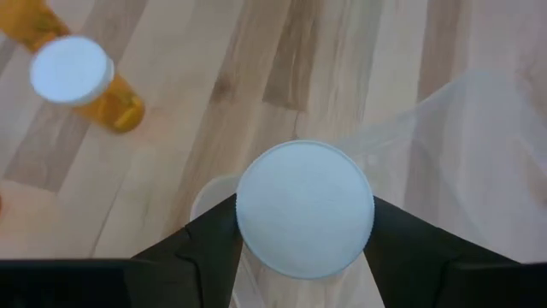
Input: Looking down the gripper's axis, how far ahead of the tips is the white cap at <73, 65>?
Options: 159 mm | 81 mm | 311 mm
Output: 81 mm
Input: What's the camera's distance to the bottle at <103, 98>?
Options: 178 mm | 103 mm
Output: 178 mm
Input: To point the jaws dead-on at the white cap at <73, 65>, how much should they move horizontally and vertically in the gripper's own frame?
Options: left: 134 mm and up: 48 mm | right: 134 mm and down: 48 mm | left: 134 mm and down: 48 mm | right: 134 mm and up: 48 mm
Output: left: 134 mm and up: 48 mm
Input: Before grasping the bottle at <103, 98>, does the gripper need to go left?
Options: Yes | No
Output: Yes
